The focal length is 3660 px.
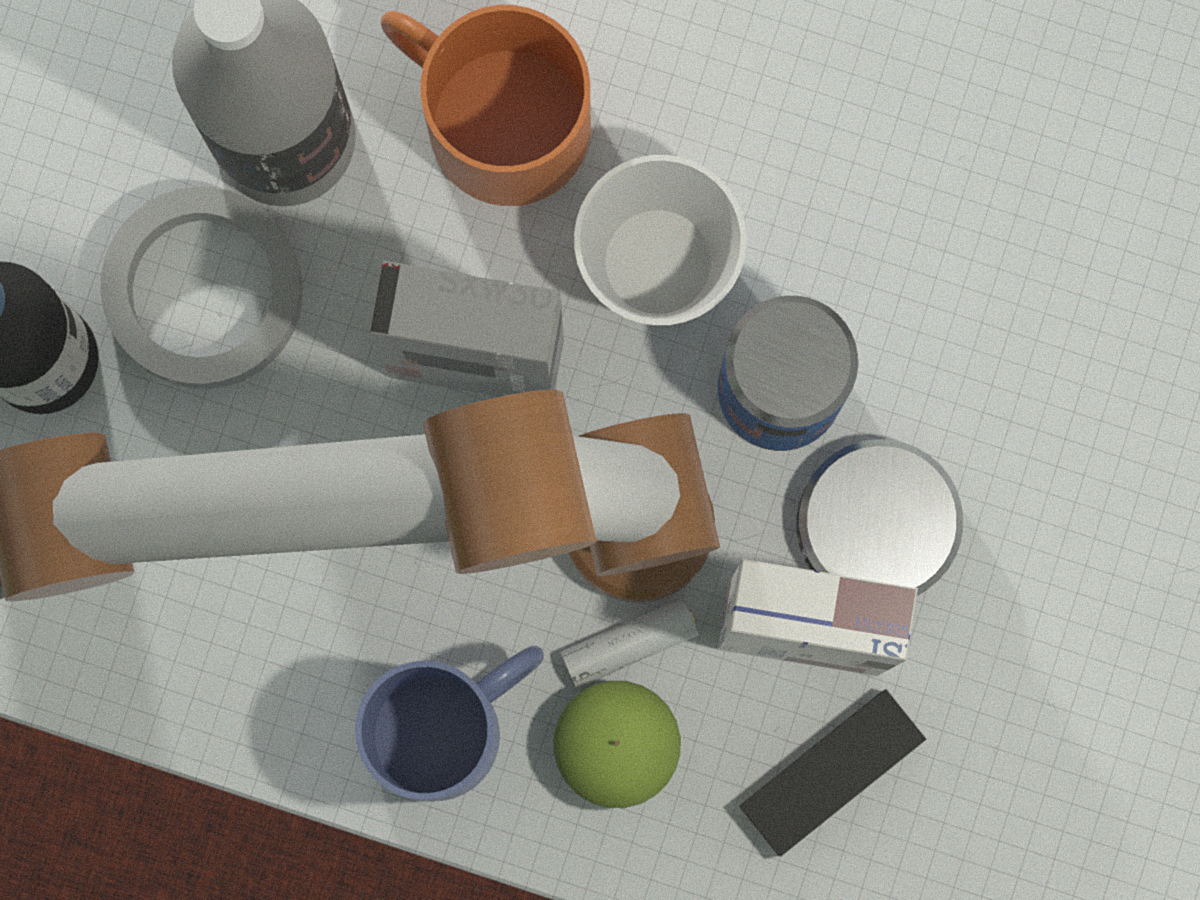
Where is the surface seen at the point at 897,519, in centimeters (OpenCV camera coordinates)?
(15.3, 3.6, 188.4)

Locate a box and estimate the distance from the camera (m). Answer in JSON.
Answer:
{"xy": [467, 331], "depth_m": 1.751}

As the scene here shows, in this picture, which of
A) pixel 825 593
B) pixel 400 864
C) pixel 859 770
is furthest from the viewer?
pixel 400 864

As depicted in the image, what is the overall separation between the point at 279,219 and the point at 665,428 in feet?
1.073

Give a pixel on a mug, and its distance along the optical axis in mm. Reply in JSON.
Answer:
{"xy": [501, 100], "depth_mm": 1938}

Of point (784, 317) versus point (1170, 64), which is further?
point (1170, 64)

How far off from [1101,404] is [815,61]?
0.237 m

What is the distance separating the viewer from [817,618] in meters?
1.732

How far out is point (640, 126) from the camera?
194.1 centimetres

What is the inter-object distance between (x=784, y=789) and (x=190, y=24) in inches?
19.43

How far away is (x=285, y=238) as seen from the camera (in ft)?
6.267

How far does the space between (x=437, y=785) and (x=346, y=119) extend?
348mm

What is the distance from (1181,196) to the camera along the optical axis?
76.27 inches

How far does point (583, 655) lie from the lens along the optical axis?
1892 mm

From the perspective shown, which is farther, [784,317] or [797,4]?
[797,4]

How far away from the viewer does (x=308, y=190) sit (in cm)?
190.7

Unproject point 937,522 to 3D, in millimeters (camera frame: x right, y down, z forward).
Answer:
(174, 37, 1884)

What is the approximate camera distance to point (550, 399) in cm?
150.9

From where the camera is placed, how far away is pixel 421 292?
175.3 centimetres
